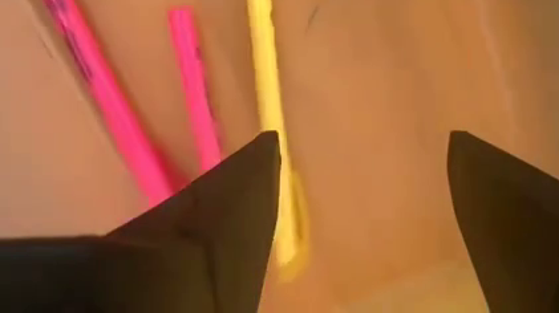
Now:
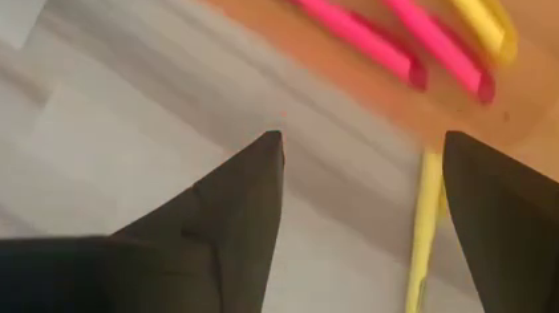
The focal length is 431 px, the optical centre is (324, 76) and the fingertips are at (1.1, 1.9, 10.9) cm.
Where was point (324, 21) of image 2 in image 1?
[126, 150]
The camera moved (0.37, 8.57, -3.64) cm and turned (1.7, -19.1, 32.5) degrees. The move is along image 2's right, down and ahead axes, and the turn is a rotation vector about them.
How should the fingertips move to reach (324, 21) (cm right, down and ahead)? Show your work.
Match in image 1: (126, 150)
Lens distortion: small
Without the rotation = (126, 150) rotated by (-1.7, 19.1, -32.5) degrees = (342, 208)
Parallax in y = 208 - 21 = 187 px
Pixels from centre = 208 - 76 = 132 px
Depth = (focal length * move down - pixels from centre * move ahead) / parallax = (431 * 8.57 - 132 * (-3.64)) / 187 = (3693.67 - (-480.48)) / 187 = 4174.15 / 187 = 22.3 cm
Right of the camera = (x - centre x) * depth / focal length = (324 - 324) * 22.3 / 431 = 0.0 cm
Down from the camera = (y - centre y) * depth / focal length = (21 - 76) * 22.3 / 431 = -2.8 cm
Offset = (right, down, depth) - fingertips = (0.0, -2.8, 22.3) - (1.1, 1.9, 10.9) = (-1.1, -4.7, 11.4) cm
If I closed now, would that point be between the fingertips? no
